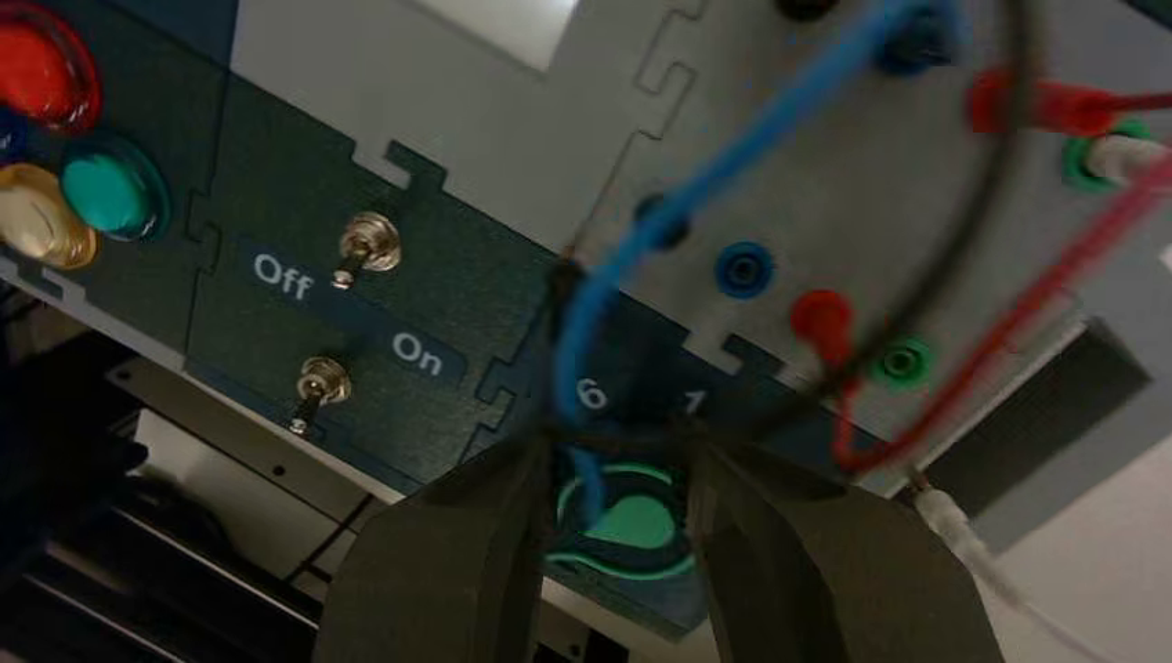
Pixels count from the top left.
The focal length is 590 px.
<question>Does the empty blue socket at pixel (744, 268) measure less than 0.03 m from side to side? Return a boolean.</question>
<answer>true</answer>
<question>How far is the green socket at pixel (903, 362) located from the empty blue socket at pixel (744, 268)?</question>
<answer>It's about 0.047 m.</answer>
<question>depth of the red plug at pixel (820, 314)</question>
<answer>Approximately 0.142 m.</answer>
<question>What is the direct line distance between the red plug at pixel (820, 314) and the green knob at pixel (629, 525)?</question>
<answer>Around 0.075 m, point to point.</answer>
